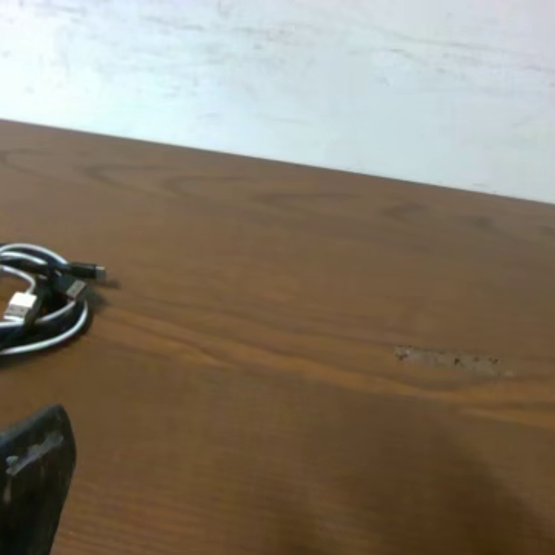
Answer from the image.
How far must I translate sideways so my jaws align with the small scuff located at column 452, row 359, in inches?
Approximately 3.7 inches to the right.
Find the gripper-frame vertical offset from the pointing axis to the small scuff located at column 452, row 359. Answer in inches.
It's 4.9 inches down.
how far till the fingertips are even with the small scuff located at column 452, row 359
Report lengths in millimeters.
It's 218 millimeters.
